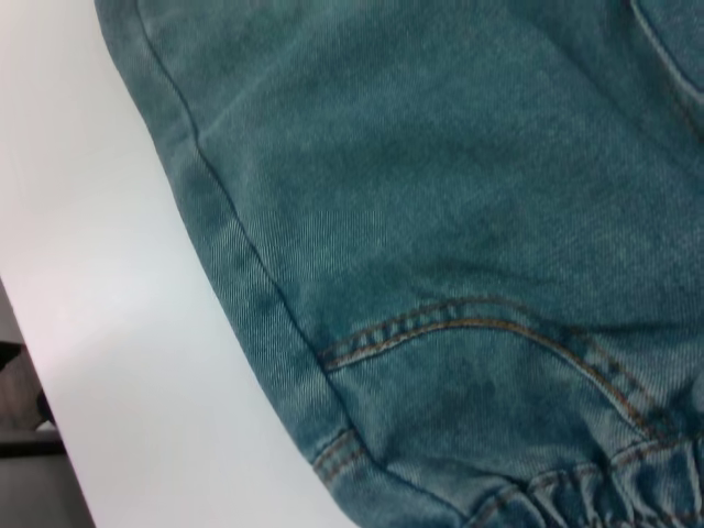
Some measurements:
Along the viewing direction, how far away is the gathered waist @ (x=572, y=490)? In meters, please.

Depth: 0.193 meters.

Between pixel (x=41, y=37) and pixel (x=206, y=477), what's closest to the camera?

Pixel (x=206, y=477) is closer to the camera.

